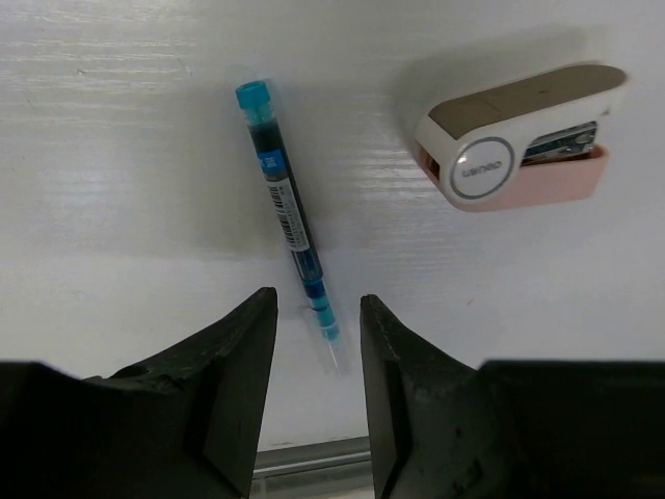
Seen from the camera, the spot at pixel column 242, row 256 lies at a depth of 15.9 cm.
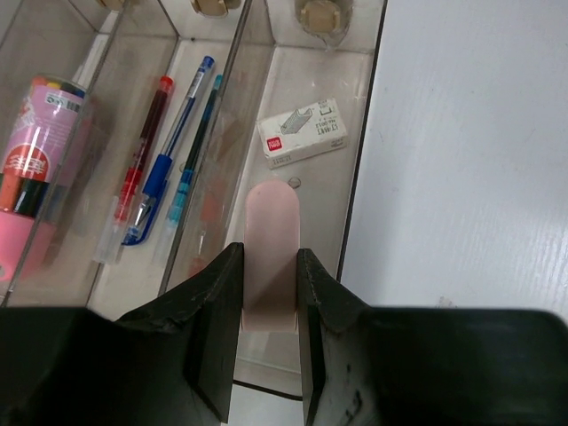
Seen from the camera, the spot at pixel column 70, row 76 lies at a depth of 27.8 cm.
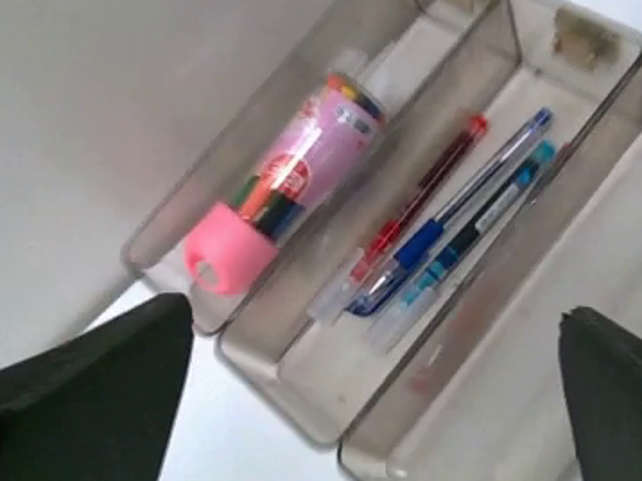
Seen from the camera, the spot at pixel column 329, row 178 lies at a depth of 37.5 cm.
